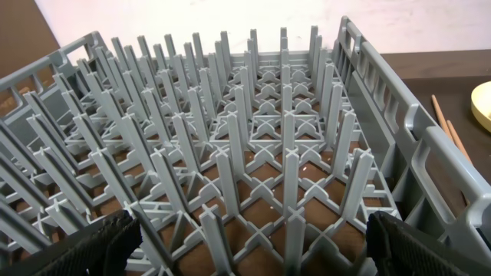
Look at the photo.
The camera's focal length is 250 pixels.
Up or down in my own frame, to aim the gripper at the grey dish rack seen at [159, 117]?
down
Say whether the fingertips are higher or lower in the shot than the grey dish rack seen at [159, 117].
lower
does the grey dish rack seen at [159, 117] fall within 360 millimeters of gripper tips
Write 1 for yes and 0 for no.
1
